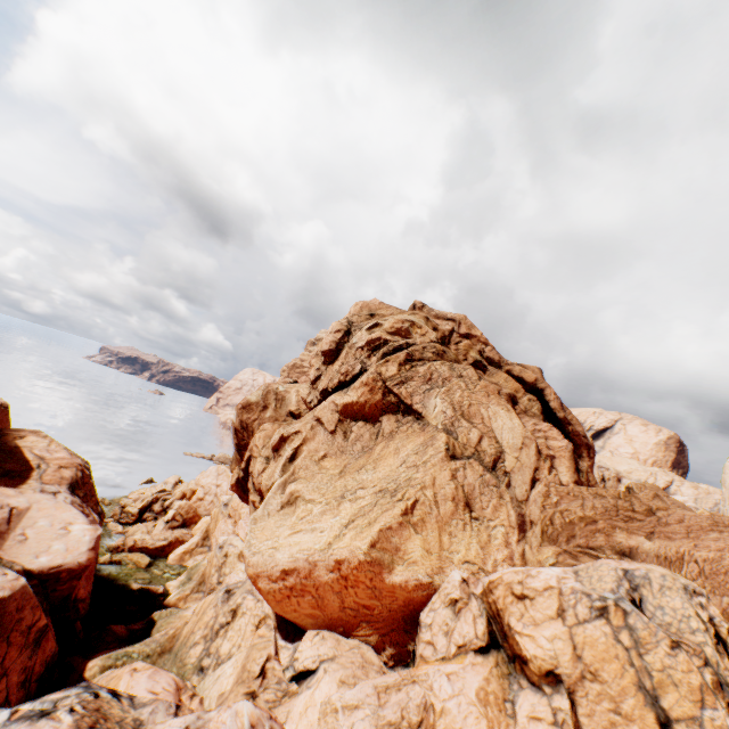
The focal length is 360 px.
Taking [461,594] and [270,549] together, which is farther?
[270,549]

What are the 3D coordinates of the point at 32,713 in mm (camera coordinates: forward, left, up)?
(8789, 8006, -8418)

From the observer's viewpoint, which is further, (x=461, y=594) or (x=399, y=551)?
(x=399, y=551)

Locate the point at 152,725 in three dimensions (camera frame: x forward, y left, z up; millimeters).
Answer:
(10242, 5969, -10130)

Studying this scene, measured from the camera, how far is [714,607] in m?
16.4

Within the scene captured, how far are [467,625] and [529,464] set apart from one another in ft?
44.1

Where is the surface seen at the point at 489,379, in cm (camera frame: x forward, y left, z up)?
(3441, -1177, -145)

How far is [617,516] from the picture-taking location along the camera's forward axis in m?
23.3

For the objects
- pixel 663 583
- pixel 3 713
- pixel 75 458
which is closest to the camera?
pixel 3 713

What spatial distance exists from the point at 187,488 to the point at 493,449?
50.4 m

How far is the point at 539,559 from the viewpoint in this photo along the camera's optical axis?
21719 mm

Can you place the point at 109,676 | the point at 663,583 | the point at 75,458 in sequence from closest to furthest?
the point at 663,583 < the point at 109,676 < the point at 75,458

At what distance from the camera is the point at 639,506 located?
24.3m

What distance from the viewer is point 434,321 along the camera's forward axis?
36.5 metres

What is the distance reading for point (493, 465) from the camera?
26.2 meters

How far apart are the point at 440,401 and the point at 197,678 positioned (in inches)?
886

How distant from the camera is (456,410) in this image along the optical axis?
91.2 feet

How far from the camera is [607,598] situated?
16.2m

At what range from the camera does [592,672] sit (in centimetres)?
1468

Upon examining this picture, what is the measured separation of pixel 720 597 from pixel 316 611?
64.3 feet

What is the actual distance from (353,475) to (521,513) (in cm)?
1169

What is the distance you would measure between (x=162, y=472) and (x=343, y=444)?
68940 millimetres

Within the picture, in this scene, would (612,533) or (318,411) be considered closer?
(612,533)
